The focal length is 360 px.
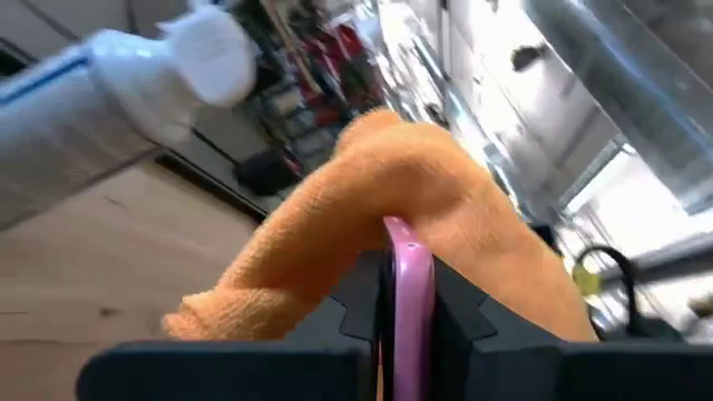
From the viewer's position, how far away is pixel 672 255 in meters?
2.19

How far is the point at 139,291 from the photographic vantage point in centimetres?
35.6

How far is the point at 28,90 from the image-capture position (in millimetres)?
174

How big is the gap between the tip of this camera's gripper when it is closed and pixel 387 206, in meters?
0.02

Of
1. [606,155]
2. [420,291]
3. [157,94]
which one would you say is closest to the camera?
[420,291]

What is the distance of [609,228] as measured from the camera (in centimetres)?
337.7

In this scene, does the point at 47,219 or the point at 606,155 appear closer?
the point at 47,219

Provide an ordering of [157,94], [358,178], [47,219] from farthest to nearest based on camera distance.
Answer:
[47,219] > [157,94] > [358,178]

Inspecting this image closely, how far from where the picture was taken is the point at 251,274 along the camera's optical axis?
12.5cm

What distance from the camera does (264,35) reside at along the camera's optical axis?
414.2 cm

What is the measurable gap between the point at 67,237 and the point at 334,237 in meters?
0.30

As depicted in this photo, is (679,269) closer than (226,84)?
No

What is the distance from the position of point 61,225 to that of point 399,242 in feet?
1.13

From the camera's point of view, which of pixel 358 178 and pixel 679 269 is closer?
pixel 358 178

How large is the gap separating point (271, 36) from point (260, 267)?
4.61 meters

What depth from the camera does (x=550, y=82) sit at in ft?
11.69

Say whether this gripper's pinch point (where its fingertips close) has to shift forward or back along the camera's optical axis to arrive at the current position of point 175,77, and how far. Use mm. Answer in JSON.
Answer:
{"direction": "forward", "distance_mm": 75}

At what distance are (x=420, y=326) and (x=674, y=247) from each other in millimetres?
2834

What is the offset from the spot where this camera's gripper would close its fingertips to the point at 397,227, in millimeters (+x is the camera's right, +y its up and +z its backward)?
(1, 12, 3)

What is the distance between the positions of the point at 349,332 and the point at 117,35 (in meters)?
0.21

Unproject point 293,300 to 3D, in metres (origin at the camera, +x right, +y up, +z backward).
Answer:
(-0.023, -0.034, -0.128)

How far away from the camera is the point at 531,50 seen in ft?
11.59

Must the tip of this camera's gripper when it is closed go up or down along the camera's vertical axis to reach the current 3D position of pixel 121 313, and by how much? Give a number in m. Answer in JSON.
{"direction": "down", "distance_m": 0.081}

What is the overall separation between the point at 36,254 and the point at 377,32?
563.7 centimetres

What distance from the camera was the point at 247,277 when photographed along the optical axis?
0.409 feet

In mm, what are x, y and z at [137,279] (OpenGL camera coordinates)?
(-223, -76, -360)

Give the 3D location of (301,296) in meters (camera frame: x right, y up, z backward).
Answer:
(-0.021, -0.034, -0.130)
